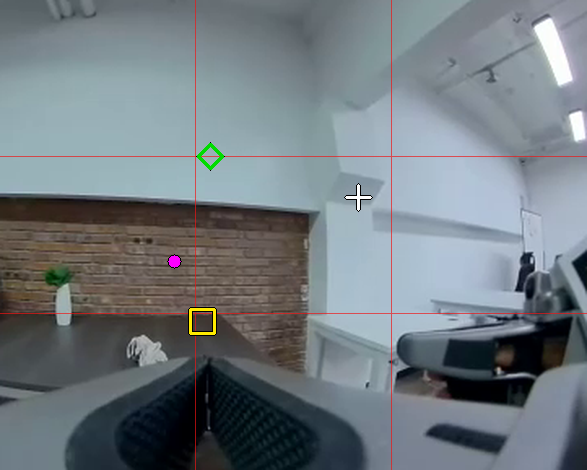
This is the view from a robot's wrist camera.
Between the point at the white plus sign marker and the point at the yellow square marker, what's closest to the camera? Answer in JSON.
{"result": "point at the yellow square marker"}

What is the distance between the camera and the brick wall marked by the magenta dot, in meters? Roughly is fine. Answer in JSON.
{"result_m": 1.3}

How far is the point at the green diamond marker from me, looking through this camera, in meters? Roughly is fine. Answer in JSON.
{"result_m": 1.3}

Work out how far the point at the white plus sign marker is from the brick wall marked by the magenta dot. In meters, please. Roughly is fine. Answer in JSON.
{"result_m": 1.3}

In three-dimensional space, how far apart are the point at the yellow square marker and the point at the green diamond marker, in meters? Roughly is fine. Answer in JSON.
{"result_m": 0.9}

